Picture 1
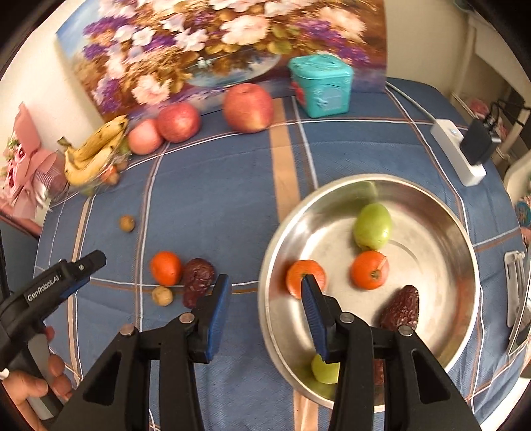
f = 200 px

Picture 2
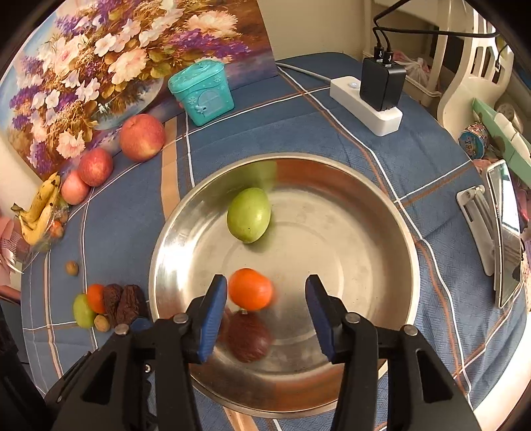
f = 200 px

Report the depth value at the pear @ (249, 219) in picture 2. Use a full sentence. The pear @ (249, 219) in picture 2 lies at roughly 0.168m from the camera.
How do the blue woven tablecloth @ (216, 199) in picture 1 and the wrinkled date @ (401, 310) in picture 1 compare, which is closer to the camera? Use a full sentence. Of the blue woven tablecloth @ (216, 199) in picture 1 and the wrinkled date @ (401, 310) in picture 1, the camera is closer to the wrinkled date.
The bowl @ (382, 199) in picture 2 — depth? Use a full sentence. The estimated depth of the bowl @ (382, 199) in picture 2 from the camera is 0.150m.
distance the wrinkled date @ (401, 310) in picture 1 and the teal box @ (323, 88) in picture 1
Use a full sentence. Taking depth into account, the wrinkled date @ (401, 310) in picture 1 and the teal box @ (323, 88) in picture 1 are 0.278m apart.
